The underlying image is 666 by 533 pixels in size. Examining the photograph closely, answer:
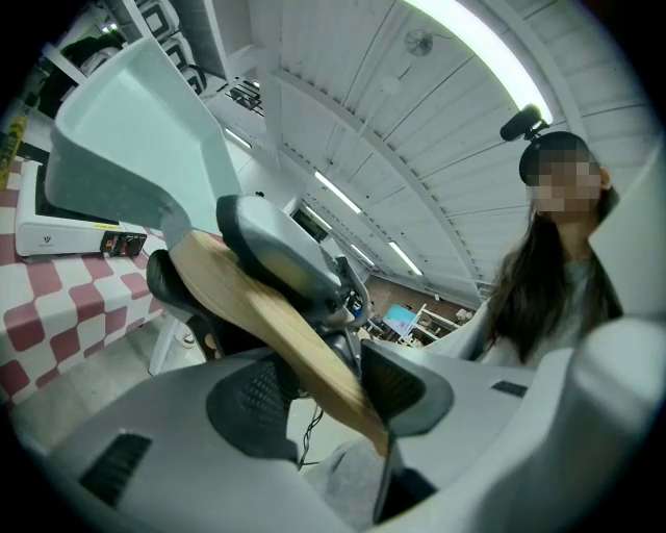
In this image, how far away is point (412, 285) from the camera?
410.7 cm

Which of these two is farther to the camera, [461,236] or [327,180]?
[327,180]

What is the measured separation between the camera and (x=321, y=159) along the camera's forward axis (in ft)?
9.522

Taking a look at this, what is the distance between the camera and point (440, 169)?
4.822 feet

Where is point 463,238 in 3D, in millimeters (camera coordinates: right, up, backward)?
(2088, 435, -2072)

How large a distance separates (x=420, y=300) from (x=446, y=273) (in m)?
1.021

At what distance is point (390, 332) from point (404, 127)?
4206mm

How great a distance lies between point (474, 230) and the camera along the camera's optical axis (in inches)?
70.58

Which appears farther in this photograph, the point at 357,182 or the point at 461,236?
the point at 357,182

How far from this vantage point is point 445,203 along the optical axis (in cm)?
183.5

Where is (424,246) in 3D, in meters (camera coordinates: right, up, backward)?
(1.940, 0.424, -3.061)

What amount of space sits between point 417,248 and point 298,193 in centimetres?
351.7

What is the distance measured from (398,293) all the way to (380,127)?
4.032m

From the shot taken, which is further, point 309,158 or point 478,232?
point 309,158

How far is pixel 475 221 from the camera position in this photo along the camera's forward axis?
1.663 metres

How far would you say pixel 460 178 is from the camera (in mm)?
1372

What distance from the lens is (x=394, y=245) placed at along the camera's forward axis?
10.643ft
